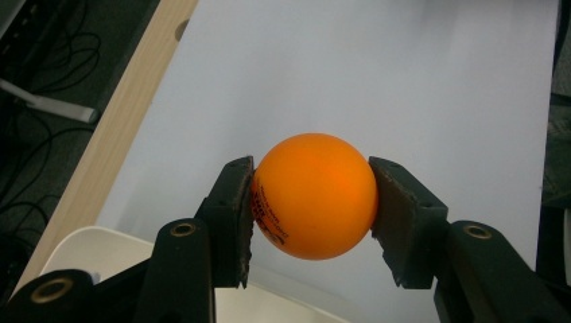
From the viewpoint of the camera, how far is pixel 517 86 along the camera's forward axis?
1.115 feet

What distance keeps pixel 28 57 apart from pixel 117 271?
192.8 cm

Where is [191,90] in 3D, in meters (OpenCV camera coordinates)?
(-0.141, -0.107, 0.440)

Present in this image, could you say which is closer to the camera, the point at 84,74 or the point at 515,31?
the point at 515,31

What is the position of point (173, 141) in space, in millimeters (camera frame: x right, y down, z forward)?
(-162, -28, 420)

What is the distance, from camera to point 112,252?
0.266m

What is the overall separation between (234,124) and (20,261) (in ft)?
4.581

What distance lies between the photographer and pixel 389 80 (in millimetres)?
377

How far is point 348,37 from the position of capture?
1.347 feet

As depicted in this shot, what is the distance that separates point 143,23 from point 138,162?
1.381 metres

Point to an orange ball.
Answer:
(313,195)

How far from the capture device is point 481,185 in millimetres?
317

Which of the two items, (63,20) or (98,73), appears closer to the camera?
(98,73)

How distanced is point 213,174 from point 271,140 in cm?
8.9

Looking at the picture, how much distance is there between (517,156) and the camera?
317 millimetres

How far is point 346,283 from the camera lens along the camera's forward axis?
315 millimetres

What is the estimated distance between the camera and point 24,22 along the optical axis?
5.494 ft

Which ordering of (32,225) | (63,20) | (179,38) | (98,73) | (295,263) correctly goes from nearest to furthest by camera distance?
1. (295,263)
2. (179,38)
3. (32,225)
4. (98,73)
5. (63,20)
